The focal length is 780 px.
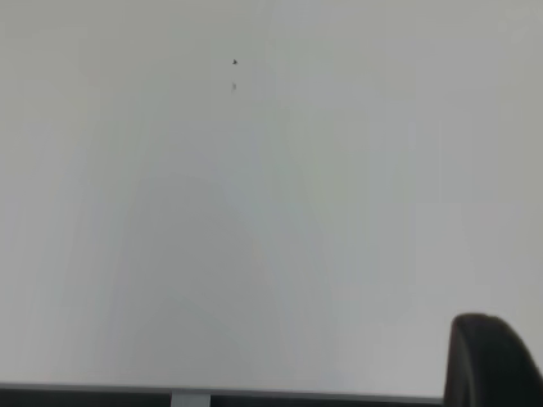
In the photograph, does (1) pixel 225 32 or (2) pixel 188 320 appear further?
(1) pixel 225 32

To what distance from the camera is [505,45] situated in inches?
22.52

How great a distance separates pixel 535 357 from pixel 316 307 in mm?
132

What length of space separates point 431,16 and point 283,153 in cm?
16.1

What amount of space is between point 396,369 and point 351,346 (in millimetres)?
29

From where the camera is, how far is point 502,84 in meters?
0.557

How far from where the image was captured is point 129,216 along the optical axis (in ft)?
1.686

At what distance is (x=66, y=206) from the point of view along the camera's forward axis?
0.518 meters

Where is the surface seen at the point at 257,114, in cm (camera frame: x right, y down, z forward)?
(-1.0, -6.2, 54.7)

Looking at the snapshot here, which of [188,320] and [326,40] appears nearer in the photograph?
[188,320]

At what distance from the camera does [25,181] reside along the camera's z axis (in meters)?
0.525

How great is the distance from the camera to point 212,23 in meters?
0.582

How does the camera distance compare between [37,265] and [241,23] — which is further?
[241,23]

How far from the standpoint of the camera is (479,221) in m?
0.511

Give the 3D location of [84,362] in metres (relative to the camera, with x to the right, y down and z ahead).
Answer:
(-0.112, 0.095, 0.472)

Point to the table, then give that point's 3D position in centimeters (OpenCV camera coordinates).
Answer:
(163, 197), at (-7.2, -0.4, 52.0)

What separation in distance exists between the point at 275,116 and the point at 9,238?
7.67 inches

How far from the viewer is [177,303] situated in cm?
48.8
